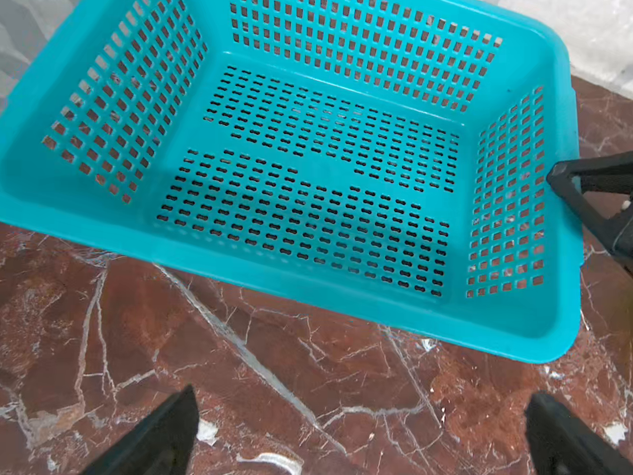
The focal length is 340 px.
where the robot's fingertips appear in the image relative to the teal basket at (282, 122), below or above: below
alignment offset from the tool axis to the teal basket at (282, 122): left by 72 mm, then up by 16 mm
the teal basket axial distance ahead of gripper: 281 mm
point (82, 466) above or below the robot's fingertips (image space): below
